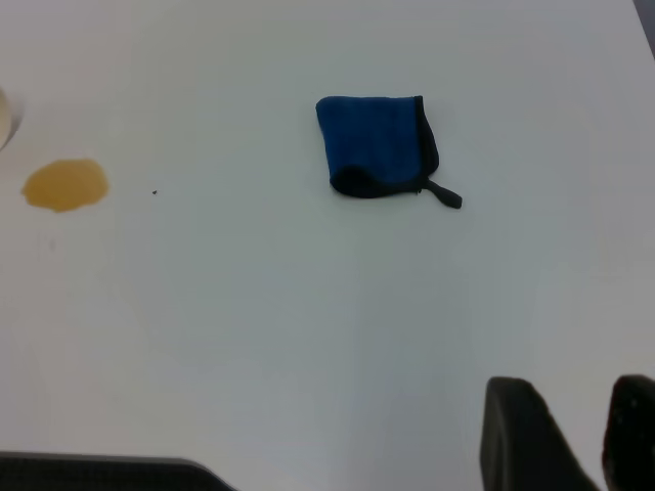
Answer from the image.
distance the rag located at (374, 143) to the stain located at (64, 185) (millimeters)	298
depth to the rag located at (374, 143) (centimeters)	60
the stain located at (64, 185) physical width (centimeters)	7
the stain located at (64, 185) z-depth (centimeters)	60
